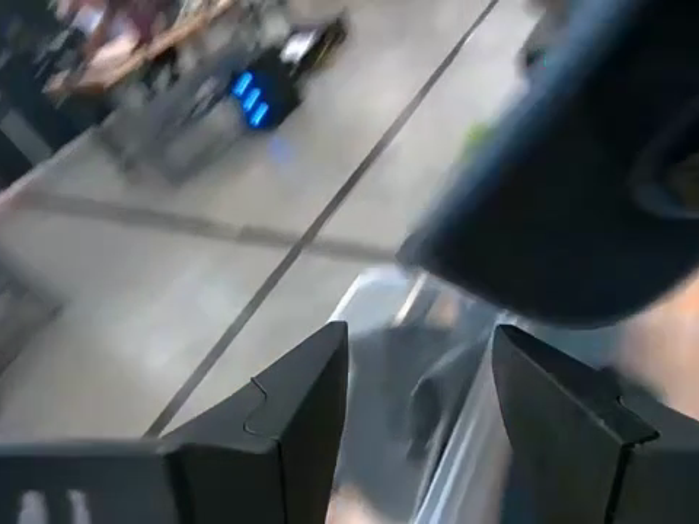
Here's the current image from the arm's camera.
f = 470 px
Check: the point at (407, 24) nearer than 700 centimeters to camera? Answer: Yes.
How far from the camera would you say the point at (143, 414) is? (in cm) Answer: Approximately 196.1 centimeters.
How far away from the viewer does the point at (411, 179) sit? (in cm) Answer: Approximately 251.9 centimeters.
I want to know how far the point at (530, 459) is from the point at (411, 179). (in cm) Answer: Approximately 249.9 centimeters.
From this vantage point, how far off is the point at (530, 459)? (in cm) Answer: Approximately 8.4 centimeters.
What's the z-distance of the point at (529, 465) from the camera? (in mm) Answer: Approximately 84 millimeters.
